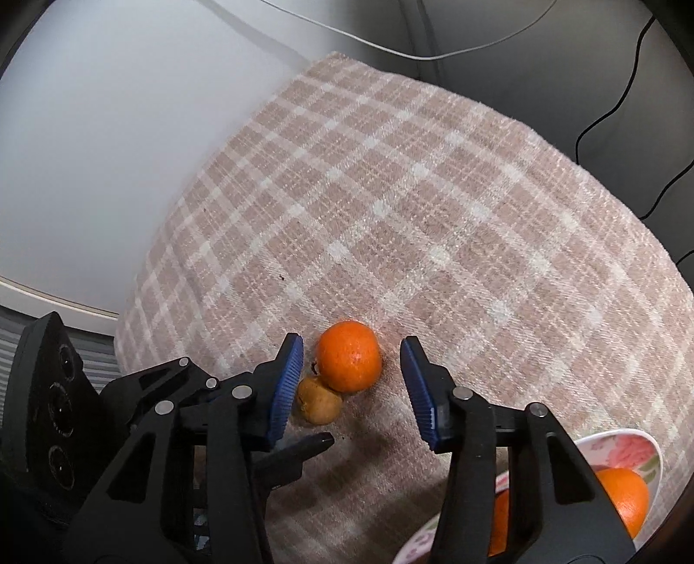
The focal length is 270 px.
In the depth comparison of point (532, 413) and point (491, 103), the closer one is point (532, 413).
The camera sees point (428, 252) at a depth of fifteen centimetres.
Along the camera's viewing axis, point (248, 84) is twenty-three centimetres out.
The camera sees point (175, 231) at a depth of twenty-four centimetres.
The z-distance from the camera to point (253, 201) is twenty-one centimetres.
